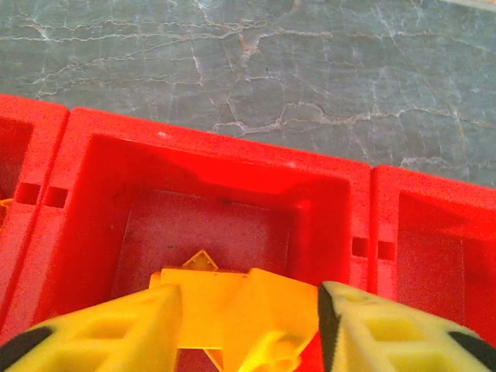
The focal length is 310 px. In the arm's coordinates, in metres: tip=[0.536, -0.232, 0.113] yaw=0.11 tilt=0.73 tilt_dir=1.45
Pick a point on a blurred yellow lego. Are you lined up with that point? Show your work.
Blurred yellow lego: at (256, 311)
Spot straight below the gripper: (240, 295)
Gap right in the picture: about 0.004 m
Gap up in the picture: about -0.004 m
Picture right, in the arm's axes = (cos(yaw), sin(yaw)) = (cos(0.11), sin(0.11)) = (0.994, 0.110)
Picture up, in the arm's axes = (-sin(yaw), cos(yaw)) = (-0.110, 0.994)
Move = gap right * picture right + gap up * picture up = 0.004 * (0.994, 0.110) + (-0.004) * (-0.110, 0.994) = (0.004, -0.004) m
New position = tip + move = (0.536, -0.232) + (0.004, -0.004) = (0.540, -0.236) m
Length of the move = sqrt(0.004^2 + (-0.004)^2) = 0.006 m
Lined up (within 0.02 m)? 0.006 < 0.02, so yes
